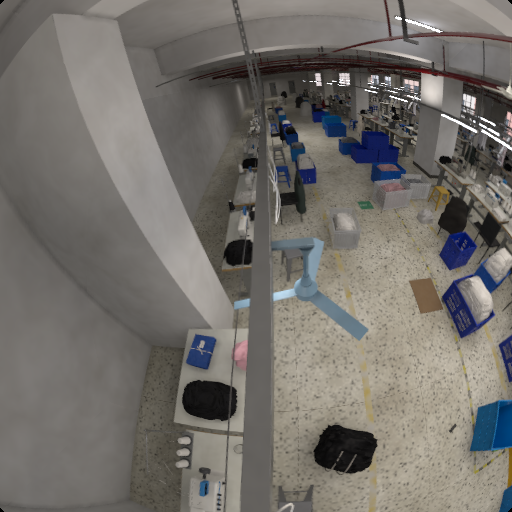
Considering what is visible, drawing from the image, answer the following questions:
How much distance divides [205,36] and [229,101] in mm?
8465

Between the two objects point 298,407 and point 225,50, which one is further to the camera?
point 225,50

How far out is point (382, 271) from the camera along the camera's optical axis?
2926 mm

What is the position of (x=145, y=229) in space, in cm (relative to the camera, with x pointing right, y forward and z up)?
(-67.5, 119.7, 16.2)

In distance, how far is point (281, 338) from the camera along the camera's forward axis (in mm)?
2571

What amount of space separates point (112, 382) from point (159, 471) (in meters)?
1.27

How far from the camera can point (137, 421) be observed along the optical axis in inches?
76.91

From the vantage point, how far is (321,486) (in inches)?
48.24

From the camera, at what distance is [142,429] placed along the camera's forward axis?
187.6 cm

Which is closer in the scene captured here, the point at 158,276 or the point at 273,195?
the point at 158,276

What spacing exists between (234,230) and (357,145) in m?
5.15

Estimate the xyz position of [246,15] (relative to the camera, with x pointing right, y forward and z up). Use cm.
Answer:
(-16.7, 208.6, 422.5)

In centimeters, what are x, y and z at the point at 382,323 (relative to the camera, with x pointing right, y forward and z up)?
(164.6, 239.1, -87.8)

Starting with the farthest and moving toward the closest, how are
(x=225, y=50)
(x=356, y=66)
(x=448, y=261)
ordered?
(x=356, y=66) > (x=225, y=50) > (x=448, y=261)

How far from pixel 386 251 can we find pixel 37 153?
14.083 feet

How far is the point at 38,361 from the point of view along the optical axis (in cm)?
100.0

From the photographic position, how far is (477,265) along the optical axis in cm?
246.2

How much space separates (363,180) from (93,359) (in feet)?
20.34

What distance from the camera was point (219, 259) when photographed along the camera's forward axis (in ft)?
12.26

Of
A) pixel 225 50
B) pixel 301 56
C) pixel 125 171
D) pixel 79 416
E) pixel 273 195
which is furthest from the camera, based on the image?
pixel 301 56

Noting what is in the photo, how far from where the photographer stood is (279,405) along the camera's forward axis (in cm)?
199.5

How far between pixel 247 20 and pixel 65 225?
462.9cm

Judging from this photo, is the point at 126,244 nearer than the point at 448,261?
Yes
